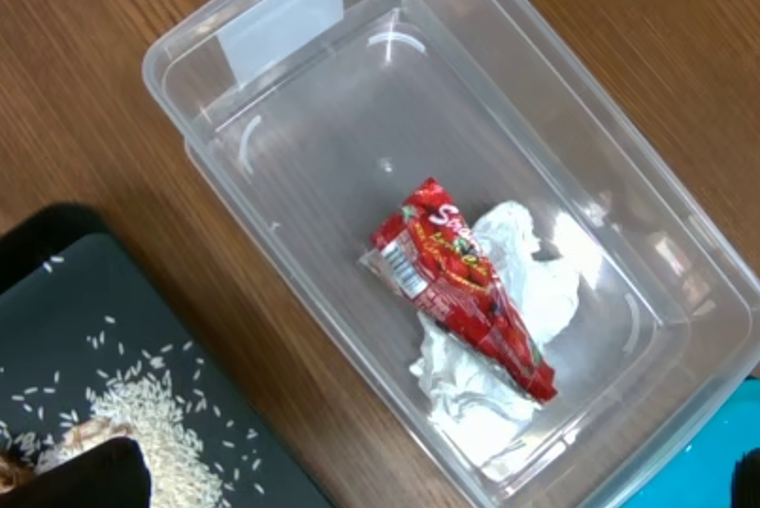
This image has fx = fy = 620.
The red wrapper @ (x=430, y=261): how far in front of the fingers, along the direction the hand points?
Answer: 23.1 cm.
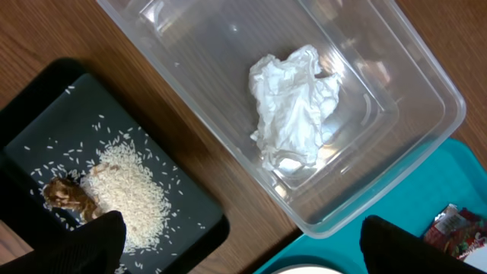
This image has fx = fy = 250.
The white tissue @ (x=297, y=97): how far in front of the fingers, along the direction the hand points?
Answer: 18.3 cm.
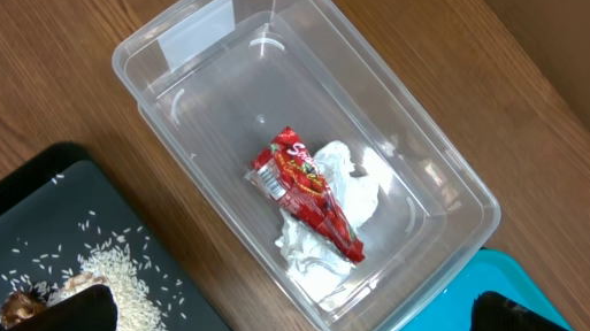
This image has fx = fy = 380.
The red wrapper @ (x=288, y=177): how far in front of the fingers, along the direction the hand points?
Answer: 23.1 cm.
